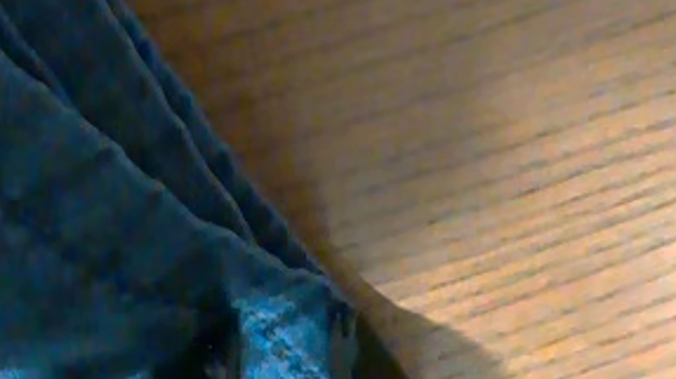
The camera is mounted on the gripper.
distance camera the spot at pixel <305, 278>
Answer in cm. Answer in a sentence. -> The spot at pixel <305, 278> has a depth from the camera of 9.2 cm.
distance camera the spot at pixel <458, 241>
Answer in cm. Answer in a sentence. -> The spot at pixel <458, 241> has a depth from the camera of 10.3 cm.
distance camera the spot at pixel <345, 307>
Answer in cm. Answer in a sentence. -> The spot at pixel <345, 307> has a depth from the camera of 9.6 cm.
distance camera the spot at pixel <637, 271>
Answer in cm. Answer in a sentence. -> The spot at pixel <637, 271> has a depth from the camera of 11.8 cm.
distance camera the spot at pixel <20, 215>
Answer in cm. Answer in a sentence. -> The spot at pixel <20, 215> has a depth from the camera of 7.8 cm.
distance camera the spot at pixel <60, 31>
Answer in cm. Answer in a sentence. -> The spot at pixel <60, 31> has a depth from the camera of 7.0 cm.
